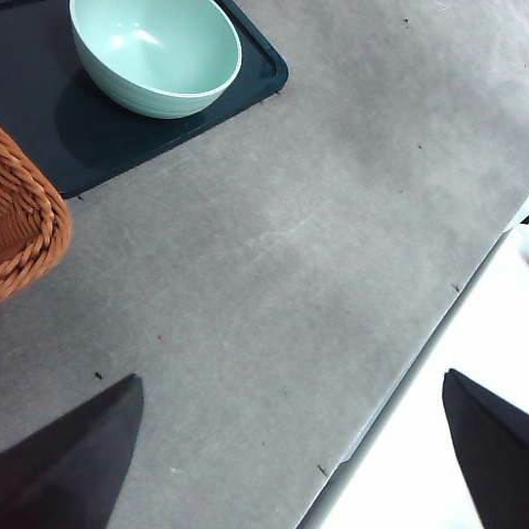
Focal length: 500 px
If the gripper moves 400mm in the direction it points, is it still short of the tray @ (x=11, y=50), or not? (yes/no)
no
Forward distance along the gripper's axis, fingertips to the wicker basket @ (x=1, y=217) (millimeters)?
166mm
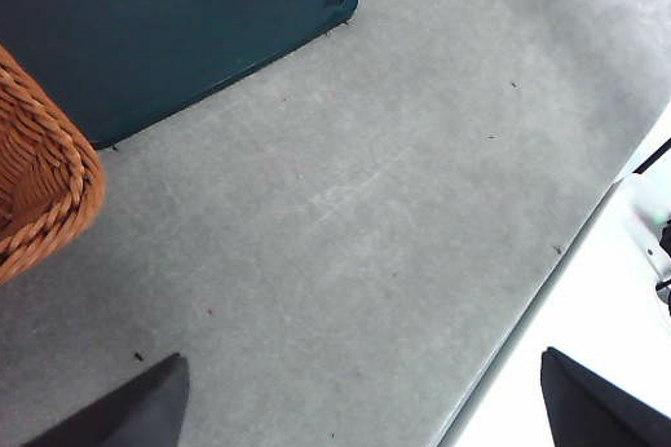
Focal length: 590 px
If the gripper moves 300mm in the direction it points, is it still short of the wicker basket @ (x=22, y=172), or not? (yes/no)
no
